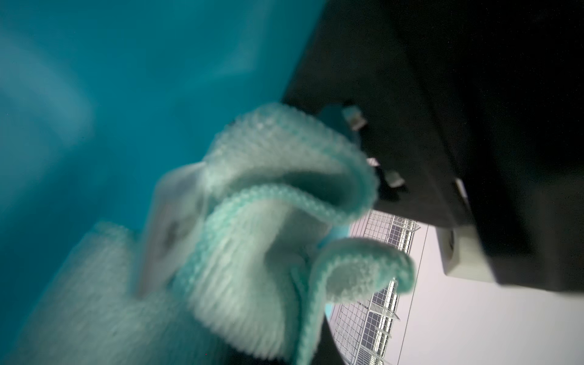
Need the farther of the point at <443, 301> and the point at <303, 314> from the camera.
point at <443, 301>
If I'm looking through this camera, how far away is the point at <504, 345> (mm)?
526
Could you tell me how far apart the point at <494, 323> and the point at <443, 301> really are (mm)?
125
Depth to the point at <488, 347>, please. Report lengths in mm.
531
distance camera the point at <536, 332>
Report lengths in mm.
523
Camera distance of the point at <508, 343> (mm)?
525
